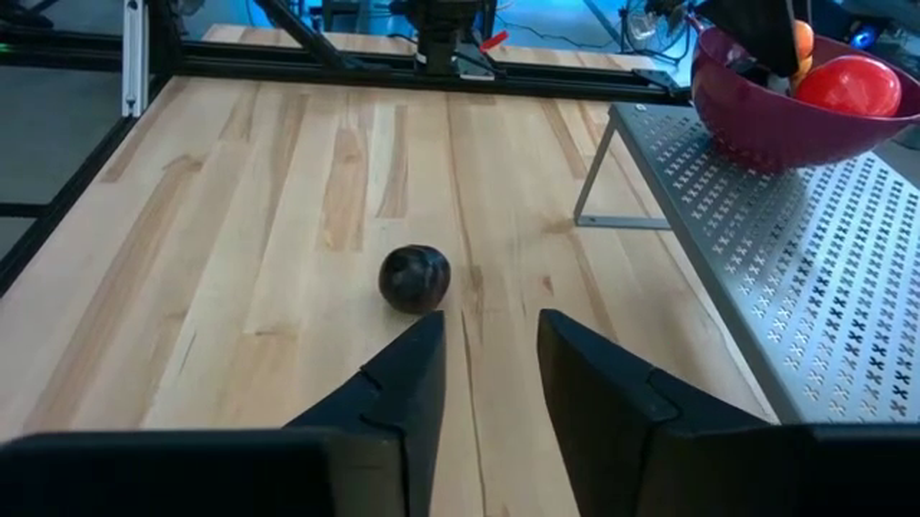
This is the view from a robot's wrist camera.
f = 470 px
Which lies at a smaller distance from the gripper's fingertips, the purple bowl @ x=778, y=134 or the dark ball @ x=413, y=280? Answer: The dark ball.
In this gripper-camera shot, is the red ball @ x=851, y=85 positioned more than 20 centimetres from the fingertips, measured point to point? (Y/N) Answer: Y.
